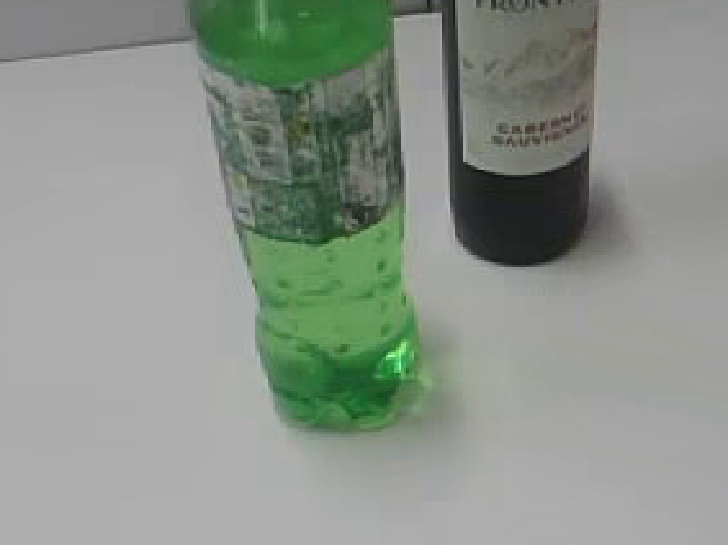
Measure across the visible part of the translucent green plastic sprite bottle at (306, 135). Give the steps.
Physical span: about 5.9 cm
Opposite edges: (214, 143), (399, 128)
Apparent span = sqrt((399 - 214)^2 + (143 - 128)^2) = 186 px
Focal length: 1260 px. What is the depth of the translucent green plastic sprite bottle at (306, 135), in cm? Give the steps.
Distance = focal length * physical span / apparent span = 1260 * 5.9 / 186 = 40.0 cm
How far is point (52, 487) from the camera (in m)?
0.481
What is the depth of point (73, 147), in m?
0.639
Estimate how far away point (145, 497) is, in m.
0.475
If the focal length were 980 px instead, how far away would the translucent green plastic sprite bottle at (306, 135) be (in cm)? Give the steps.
Distance = focal length * physical span / apparent span = 980 * 5.9 / 186 = 31.1 cm
